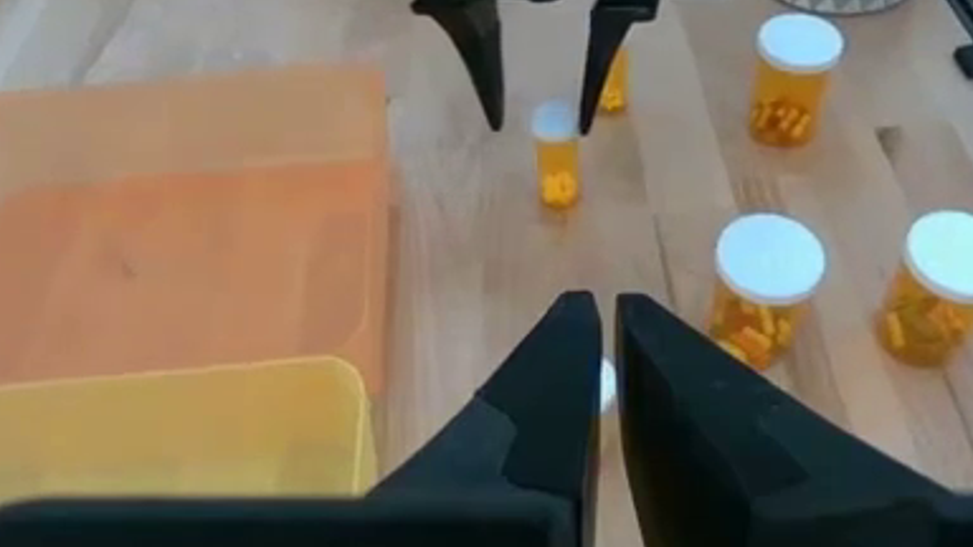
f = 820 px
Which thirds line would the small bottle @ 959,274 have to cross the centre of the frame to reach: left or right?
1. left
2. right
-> 1
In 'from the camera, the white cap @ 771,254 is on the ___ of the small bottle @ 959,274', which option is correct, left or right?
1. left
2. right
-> 1
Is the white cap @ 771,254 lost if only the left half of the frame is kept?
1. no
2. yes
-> 2
